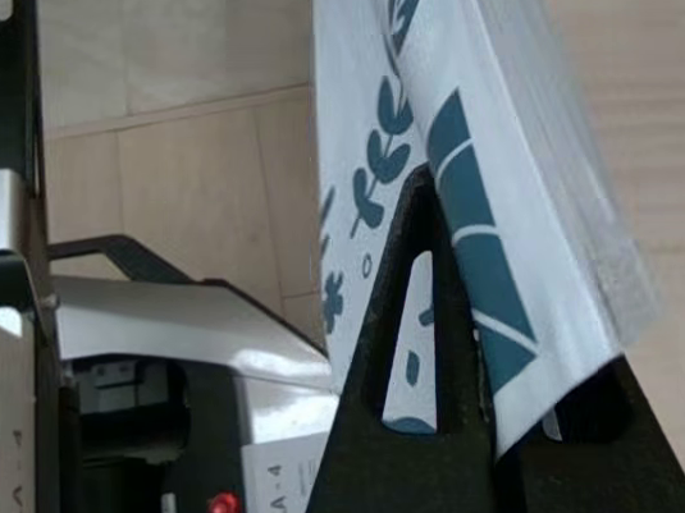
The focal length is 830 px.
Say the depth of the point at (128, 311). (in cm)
about 85.5cm
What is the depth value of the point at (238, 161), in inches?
about 47.2in
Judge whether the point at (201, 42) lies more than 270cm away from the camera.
no
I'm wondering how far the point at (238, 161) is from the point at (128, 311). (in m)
about 0.401m
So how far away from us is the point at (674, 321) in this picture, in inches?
about 11.4in
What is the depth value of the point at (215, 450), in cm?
about 80.5cm
